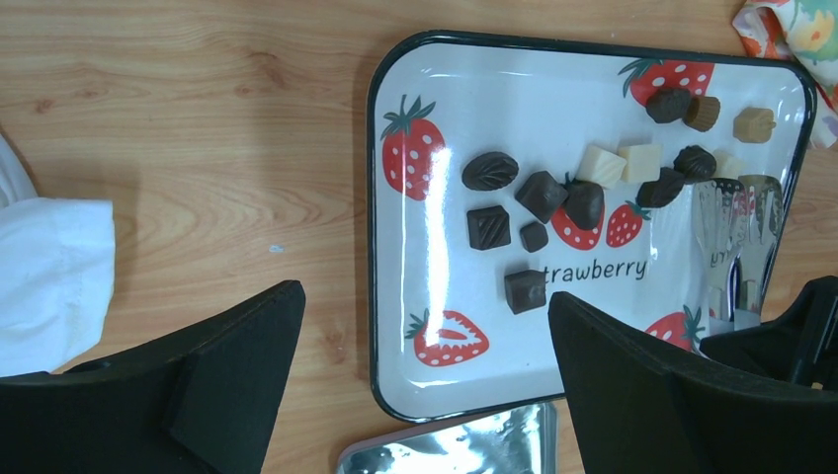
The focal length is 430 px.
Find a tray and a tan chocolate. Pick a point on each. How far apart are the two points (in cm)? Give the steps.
Tray: pixel (522, 98), depth ≈ 27.7 cm
Tan chocolate: pixel (755, 123), depth ≈ 31.9 cm
Gap across the image ≈ 18.7 cm
Depth gap = 31.9 - 27.7 = 4.2 cm
Straight-line distance = sqrt(gap across the image^2 + depth gap^2) = sqrt(18.7^2 + 4.2^2) = 19.2 cm
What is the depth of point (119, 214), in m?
0.24
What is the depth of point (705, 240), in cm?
35.7
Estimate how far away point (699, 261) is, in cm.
36.2
